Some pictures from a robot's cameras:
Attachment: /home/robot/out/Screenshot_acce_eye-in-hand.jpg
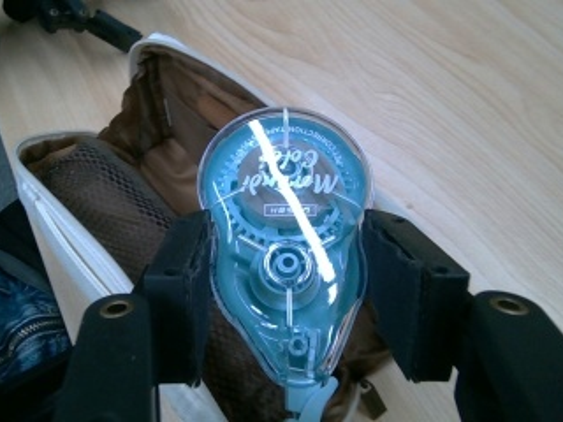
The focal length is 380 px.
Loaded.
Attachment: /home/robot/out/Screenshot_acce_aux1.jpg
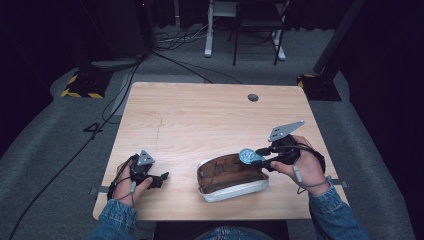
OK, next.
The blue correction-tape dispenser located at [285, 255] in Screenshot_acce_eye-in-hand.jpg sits 96 millimeters from the camera.
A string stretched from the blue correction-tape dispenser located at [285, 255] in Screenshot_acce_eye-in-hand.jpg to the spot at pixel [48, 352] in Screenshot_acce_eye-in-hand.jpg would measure 237 millimeters.
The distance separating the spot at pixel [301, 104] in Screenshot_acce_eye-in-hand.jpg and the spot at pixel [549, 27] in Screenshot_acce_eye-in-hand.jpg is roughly 205 millimeters.
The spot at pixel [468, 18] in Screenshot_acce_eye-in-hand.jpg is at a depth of 322 millimeters.
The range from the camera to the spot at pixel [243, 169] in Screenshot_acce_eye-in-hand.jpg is 106 millimeters.
